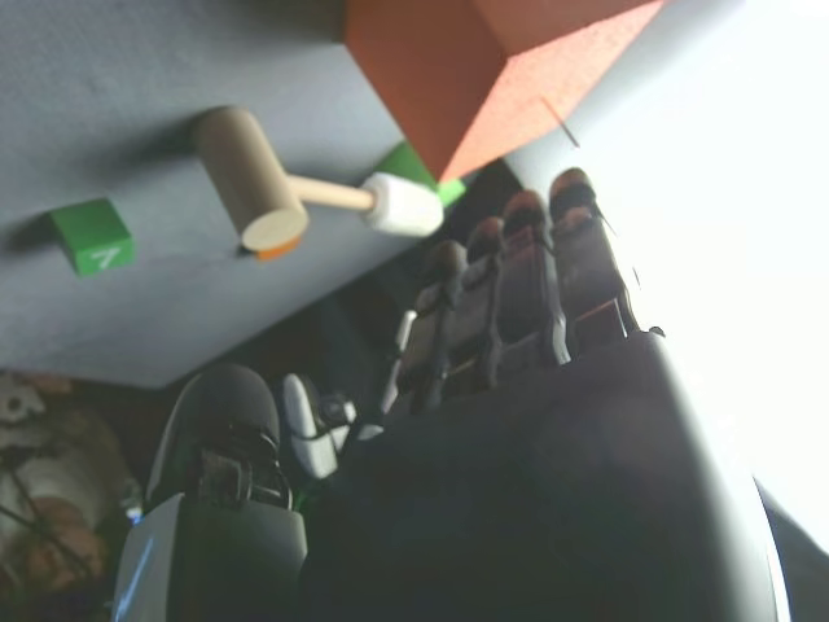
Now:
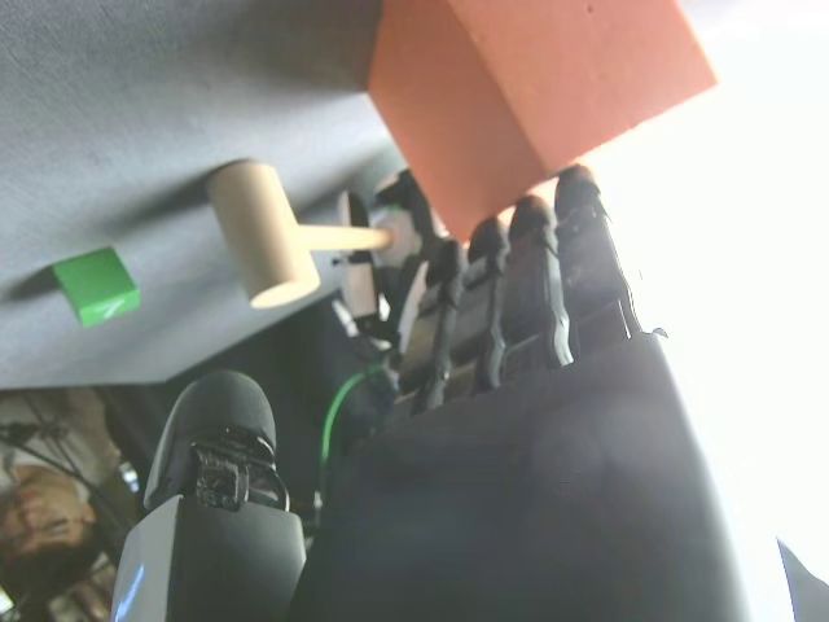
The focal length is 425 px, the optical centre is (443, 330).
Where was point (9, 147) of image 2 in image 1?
[14, 60]
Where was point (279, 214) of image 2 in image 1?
[268, 159]
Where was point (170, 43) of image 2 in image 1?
out of view
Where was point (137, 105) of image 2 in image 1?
[131, 29]
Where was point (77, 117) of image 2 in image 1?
[76, 35]
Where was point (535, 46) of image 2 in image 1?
out of view
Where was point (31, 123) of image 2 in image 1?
[34, 36]
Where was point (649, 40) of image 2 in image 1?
out of view
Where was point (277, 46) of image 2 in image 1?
out of view
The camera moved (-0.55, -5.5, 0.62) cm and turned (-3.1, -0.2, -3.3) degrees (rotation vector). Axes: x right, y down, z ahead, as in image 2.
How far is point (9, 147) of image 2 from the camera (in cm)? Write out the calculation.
Match in image 1: (14, 60)
Lens distortion: too large to triangulate
Estimated depth ≈ 14.0 cm
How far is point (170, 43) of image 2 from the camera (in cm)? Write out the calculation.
Match in image 1: out of view, so can't triangulate
Estimated depth ≈ 14.0 cm
